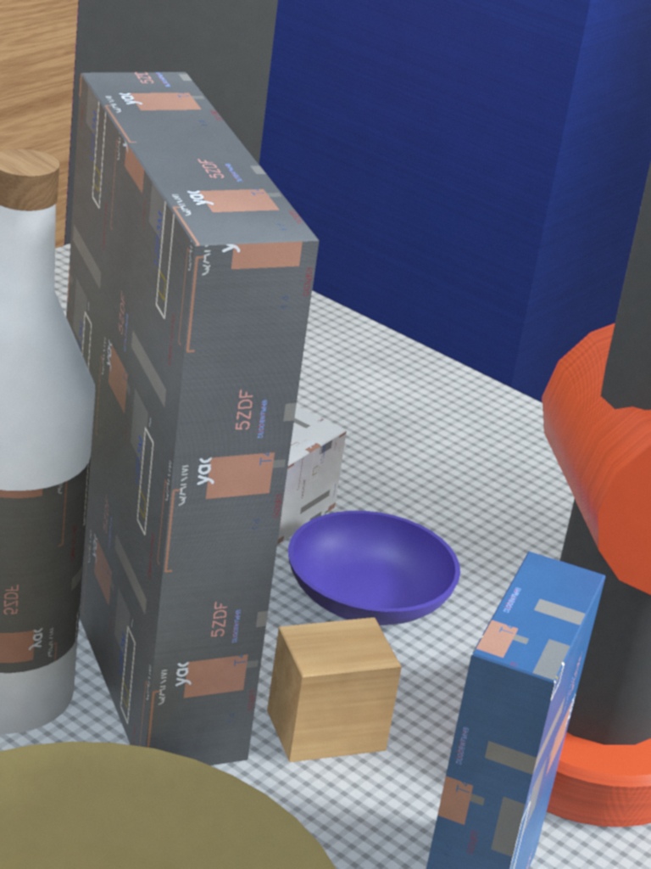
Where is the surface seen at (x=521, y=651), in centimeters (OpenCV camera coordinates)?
(8.3, 9.1, 76.3)

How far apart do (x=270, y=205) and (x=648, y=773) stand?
1.145ft

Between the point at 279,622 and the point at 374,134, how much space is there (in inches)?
52.04

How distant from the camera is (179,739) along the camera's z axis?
91.4 cm

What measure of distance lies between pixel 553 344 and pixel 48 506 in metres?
1.506

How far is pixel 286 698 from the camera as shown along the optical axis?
94.1 cm

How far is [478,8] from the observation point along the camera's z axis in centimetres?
211.0

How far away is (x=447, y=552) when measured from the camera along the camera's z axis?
3.548 ft

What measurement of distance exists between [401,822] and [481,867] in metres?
0.112

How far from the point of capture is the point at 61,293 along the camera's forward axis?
1362 millimetres

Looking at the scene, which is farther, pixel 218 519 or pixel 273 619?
pixel 273 619

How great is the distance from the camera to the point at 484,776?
2.571ft

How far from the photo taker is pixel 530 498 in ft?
3.923

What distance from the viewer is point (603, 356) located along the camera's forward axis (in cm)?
88.5

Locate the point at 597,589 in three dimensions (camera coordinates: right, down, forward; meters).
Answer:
(0.122, 0.069, 0.809)

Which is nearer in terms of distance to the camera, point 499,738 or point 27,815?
point 499,738

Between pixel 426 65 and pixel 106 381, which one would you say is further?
pixel 426 65
